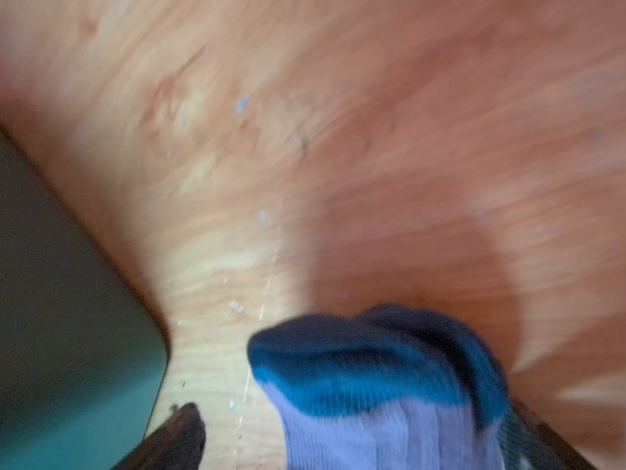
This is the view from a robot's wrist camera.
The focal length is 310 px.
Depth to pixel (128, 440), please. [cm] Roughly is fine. About 21 centimeters
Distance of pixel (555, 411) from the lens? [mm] About 80 millimeters
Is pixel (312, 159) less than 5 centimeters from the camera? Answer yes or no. No
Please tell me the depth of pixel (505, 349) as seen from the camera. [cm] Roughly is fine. About 9 centimeters
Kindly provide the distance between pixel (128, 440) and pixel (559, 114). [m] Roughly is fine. About 0.27 meters
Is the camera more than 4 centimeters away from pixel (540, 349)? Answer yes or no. Yes
